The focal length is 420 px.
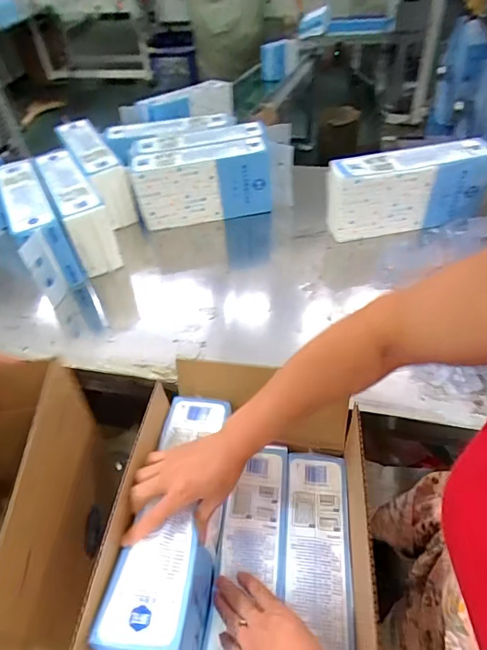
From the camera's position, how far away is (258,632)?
17.08 inches

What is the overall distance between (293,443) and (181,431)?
0.18 m

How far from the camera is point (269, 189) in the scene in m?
0.99

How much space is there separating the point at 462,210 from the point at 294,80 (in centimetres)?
199.1

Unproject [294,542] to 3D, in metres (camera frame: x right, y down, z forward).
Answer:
(0.067, 0.283, 0.544)

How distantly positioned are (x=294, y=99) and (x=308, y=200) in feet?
5.85

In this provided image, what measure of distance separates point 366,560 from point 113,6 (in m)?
2.58

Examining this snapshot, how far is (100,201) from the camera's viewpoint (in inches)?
31.81

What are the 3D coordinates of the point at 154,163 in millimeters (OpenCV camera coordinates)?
(-189, -343, 890)

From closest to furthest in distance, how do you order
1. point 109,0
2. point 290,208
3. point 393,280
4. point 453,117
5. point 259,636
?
point 259,636 < point 393,280 < point 290,208 < point 109,0 < point 453,117

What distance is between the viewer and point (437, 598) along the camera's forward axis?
1.678 feet

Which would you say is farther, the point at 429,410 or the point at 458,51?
the point at 458,51

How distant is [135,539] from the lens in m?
0.46

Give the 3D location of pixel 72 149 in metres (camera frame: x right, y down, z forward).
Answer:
(-0.390, -0.400, 0.953)

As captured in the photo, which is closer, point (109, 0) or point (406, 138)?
point (109, 0)

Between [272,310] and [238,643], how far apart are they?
606 mm

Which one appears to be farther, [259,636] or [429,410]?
[429,410]

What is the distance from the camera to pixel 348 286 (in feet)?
2.82

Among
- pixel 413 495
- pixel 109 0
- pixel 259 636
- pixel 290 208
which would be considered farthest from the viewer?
pixel 109 0

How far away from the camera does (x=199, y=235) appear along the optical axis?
1.02 metres

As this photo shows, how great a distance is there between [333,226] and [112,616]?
30.99 inches

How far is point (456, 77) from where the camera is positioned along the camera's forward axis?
2287 millimetres

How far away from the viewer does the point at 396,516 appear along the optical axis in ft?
2.08
